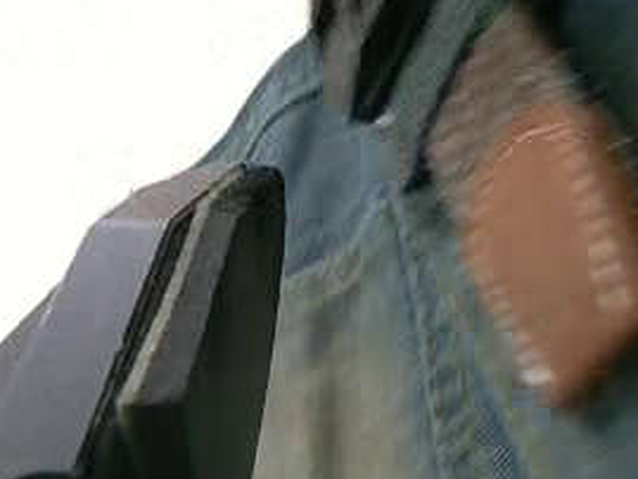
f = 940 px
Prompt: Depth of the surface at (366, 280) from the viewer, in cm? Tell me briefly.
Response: The distance from the camera to the surface at (366, 280) is 20.7 cm.

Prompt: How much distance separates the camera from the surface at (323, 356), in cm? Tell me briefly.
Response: The z-distance from the camera to the surface at (323, 356) is 20.9 cm.

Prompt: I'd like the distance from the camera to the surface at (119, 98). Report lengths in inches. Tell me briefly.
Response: The estimated depth of the surface at (119, 98) from the camera is 16.0 in.

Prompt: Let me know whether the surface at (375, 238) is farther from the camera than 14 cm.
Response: Yes

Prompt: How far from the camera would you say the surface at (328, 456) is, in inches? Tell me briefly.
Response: The range from the camera to the surface at (328, 456) is 7.7 in.

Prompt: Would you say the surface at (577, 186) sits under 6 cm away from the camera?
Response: No

